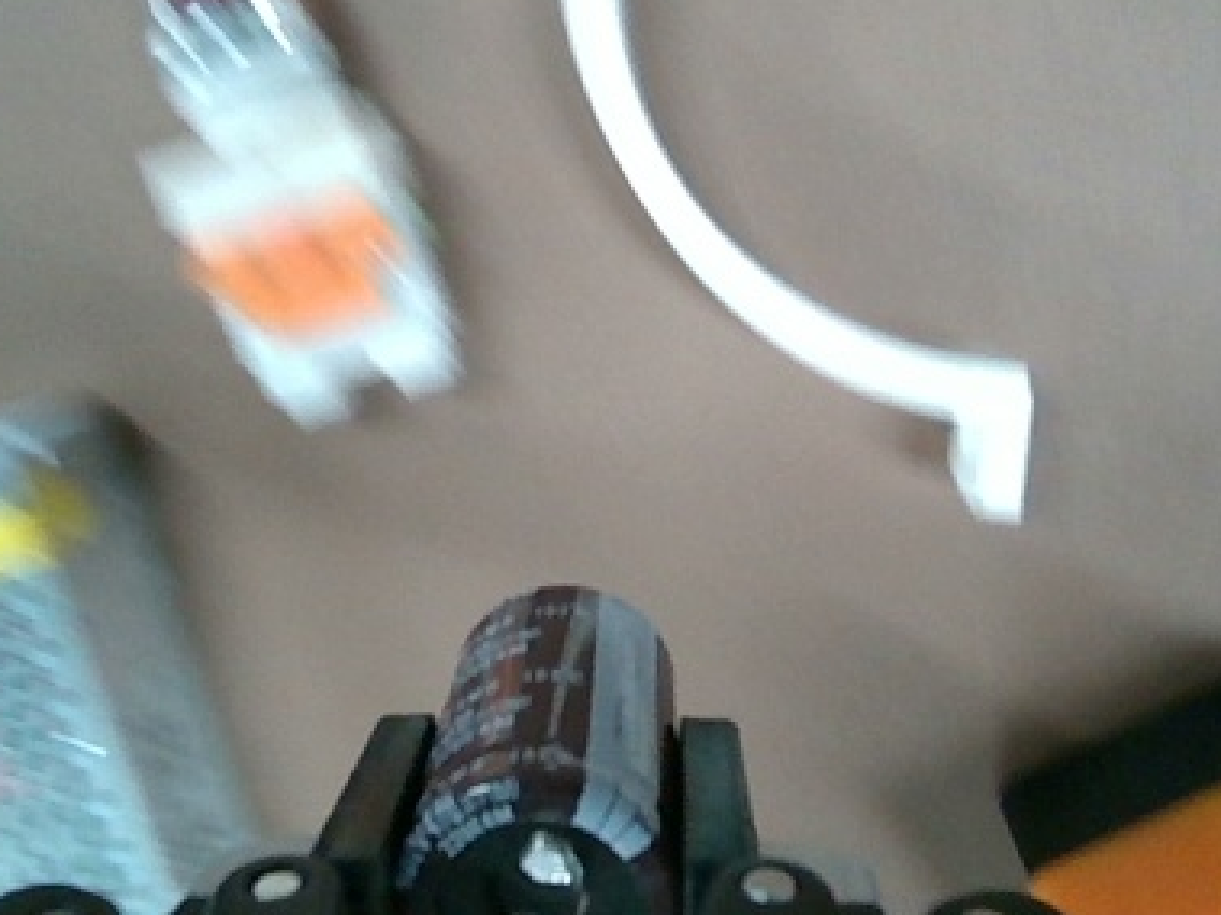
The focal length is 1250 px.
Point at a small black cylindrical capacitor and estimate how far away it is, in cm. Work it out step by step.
Position in the image: (539, 868)
Edge pixels: (420, 802), (665, 802)
Apparent size = 665 - 420 = 245 px
Real size ≈ 2.5 cm
Distance from the camera = focal length * real size / apparent size = 1250 * 2.5 / 245 = 12.8 cm
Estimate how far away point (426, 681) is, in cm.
26.4
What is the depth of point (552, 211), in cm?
24.2
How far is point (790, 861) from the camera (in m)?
0.122
